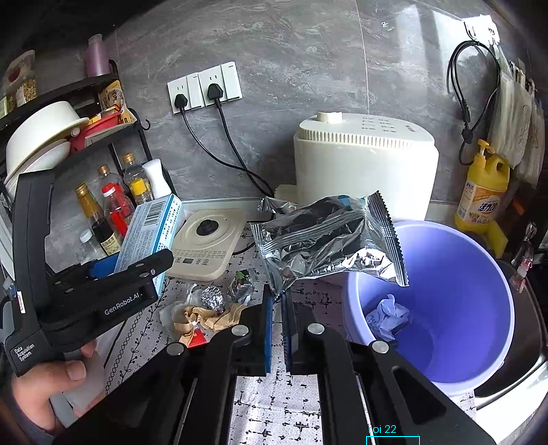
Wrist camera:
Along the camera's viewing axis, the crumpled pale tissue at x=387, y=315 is 24 centimetres out.
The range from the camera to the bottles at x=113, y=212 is 37 centimetres.
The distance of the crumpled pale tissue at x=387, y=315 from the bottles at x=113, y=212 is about 55 centimetres.
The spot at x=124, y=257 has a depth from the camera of 18 centimetres.
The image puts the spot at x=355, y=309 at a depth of 14 centimetres.
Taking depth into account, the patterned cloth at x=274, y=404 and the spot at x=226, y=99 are 55 centimetres apart.
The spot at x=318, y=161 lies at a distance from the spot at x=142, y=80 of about 50 centimetres.
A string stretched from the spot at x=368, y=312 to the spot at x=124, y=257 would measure 32 centimetres.
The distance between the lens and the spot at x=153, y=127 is 44 centimetres.
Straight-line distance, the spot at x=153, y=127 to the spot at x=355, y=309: 59 centimetres.
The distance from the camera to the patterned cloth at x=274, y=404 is 21 centimetres.
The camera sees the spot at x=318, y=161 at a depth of 23 centimetres.
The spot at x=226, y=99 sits 37 centimetres from the camera.
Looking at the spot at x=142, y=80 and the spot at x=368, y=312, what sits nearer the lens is the spot at x=368, y=312.
